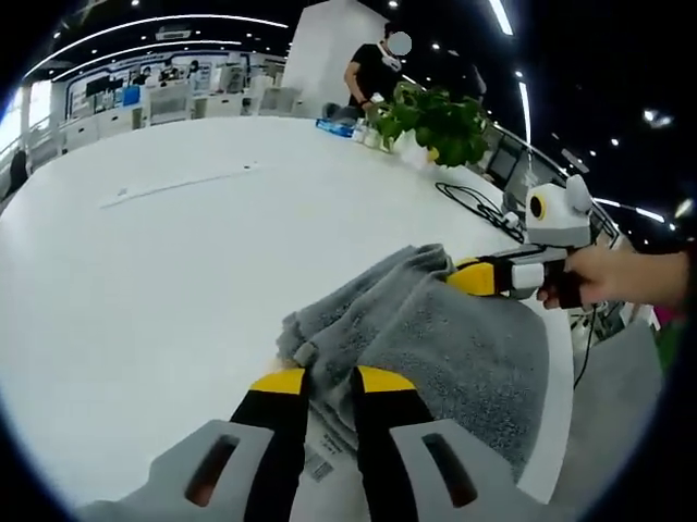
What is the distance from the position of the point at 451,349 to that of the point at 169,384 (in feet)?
0.557

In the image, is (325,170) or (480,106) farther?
(480,106)

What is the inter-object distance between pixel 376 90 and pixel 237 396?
1649mm

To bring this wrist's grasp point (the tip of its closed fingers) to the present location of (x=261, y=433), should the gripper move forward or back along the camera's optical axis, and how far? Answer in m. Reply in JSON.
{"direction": "back", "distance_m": 0.072}

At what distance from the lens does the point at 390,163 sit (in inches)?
23.57

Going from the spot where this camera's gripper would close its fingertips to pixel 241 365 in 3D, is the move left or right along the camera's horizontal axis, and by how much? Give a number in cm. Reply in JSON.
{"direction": "left", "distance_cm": 5.7}

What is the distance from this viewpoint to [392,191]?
1.344 ft

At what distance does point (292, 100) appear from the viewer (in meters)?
2.164

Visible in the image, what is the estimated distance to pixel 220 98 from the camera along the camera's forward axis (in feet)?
5.531

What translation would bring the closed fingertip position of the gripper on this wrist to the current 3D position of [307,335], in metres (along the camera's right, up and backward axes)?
(-0.016, 0.010, -0.001)

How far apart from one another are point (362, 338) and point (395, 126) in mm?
618

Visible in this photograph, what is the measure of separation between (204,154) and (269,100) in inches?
93.78

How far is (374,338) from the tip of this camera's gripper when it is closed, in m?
0.023

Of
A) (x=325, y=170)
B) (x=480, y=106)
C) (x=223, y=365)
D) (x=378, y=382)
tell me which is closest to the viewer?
(x=378, y=382)

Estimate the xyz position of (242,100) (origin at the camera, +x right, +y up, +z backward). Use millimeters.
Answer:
(-1072, 1772, -1867)

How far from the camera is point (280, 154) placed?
0.410 metres

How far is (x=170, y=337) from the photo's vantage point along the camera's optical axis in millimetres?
112

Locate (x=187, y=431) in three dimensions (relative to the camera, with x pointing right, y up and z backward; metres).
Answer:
(-0.081, -0.088, -0.076)

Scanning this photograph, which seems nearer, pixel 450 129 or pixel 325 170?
pixel 325 170

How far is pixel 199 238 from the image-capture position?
0.184 meters

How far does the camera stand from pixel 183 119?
1540 mm

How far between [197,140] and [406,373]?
574mm

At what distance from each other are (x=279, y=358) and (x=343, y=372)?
43 mm

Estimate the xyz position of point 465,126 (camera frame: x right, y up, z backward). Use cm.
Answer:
(33.6, 37.2, -47.7)

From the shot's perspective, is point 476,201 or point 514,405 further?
point 476,201

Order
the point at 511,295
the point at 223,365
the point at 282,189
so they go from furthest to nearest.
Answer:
the point at 282,189
the point at 511,295
the point at 223,365

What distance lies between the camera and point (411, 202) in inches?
15.48
